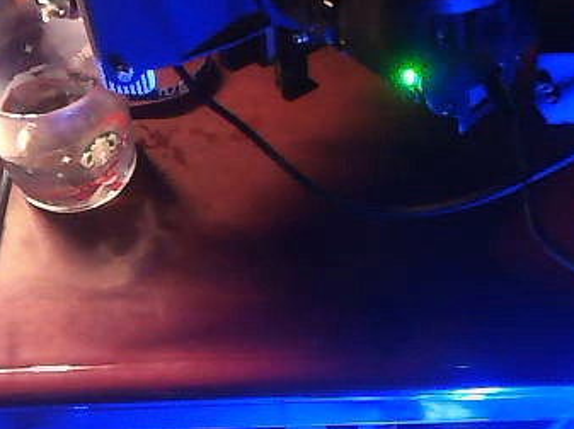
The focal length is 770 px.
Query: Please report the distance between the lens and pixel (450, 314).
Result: 41.2 centimetres.
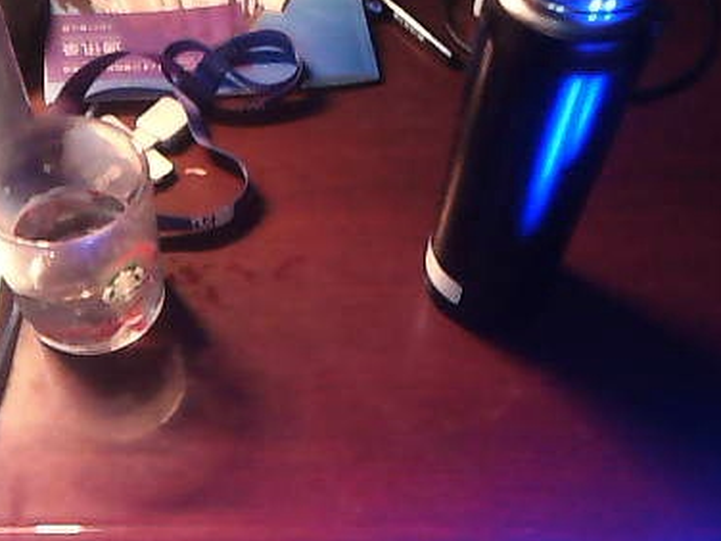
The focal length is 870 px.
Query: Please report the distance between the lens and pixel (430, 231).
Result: 49.7 centimetres.
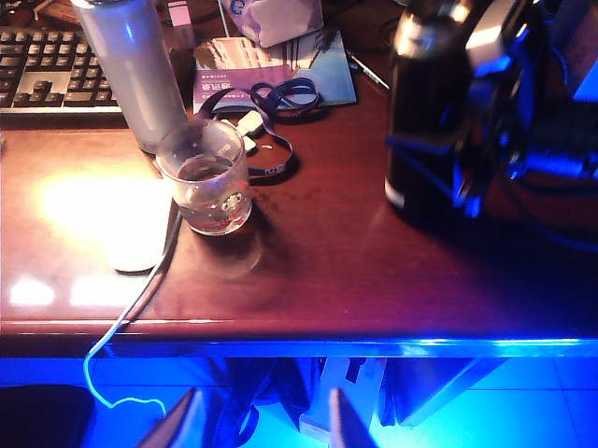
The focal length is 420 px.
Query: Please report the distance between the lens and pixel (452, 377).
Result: 72.9 centimetres.
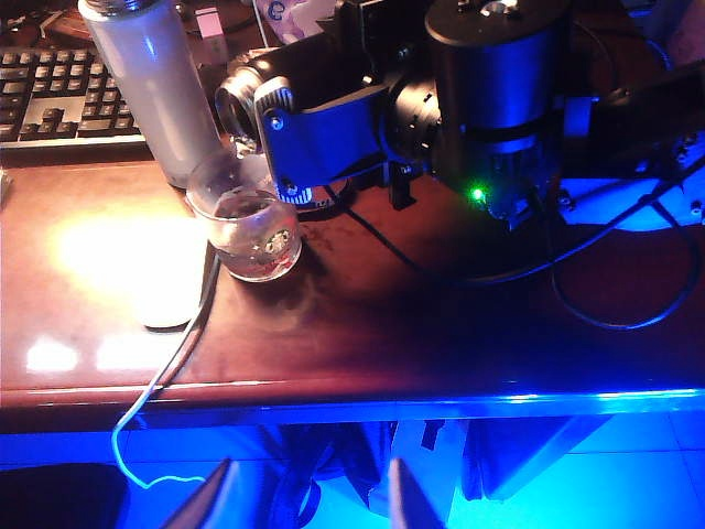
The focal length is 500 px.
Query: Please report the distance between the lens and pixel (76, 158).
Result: 53.3 centimetres.
